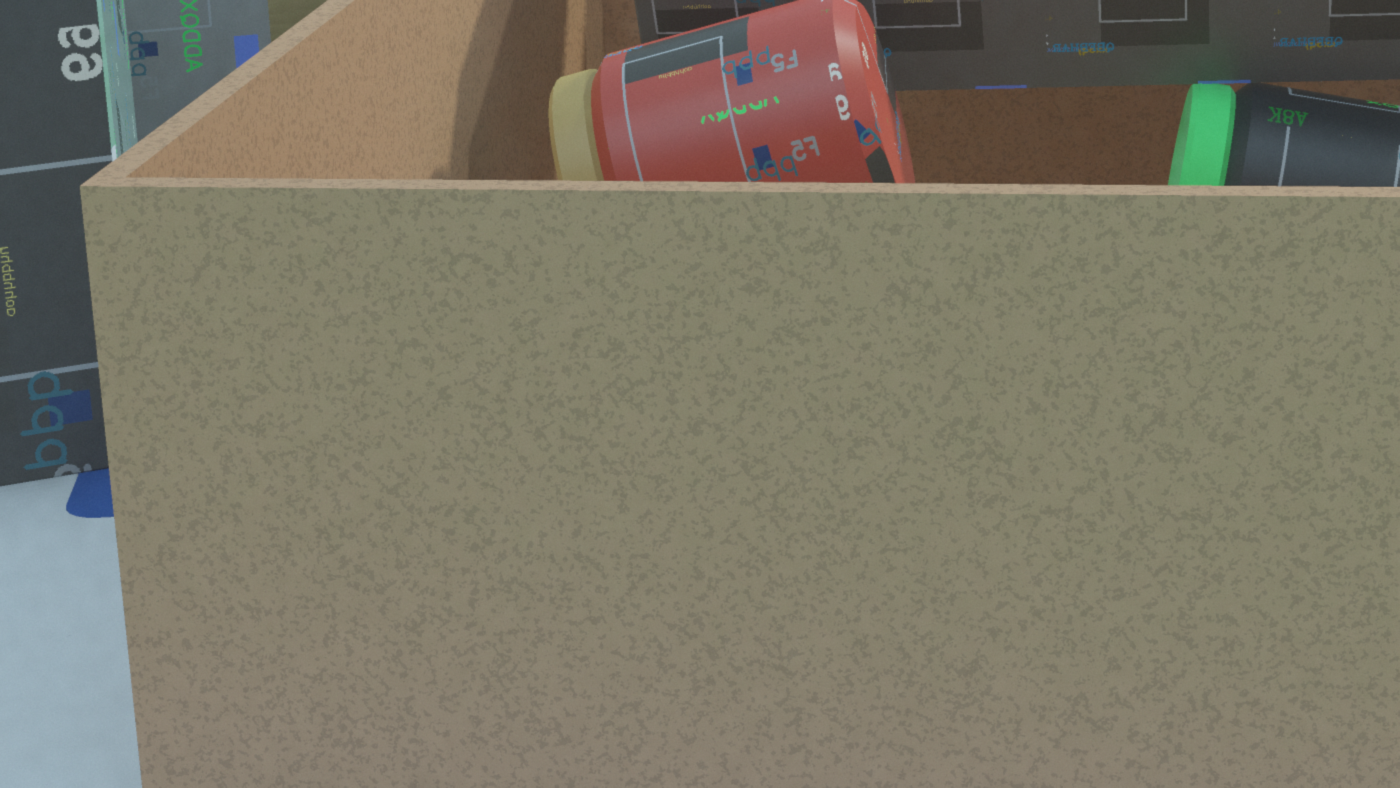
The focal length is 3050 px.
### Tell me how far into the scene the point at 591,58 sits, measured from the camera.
Looks like 50.0 inches.

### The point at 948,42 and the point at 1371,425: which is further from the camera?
Probably the point at 948,42.

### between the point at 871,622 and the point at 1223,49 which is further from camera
The point at 1223,49, I'd say.

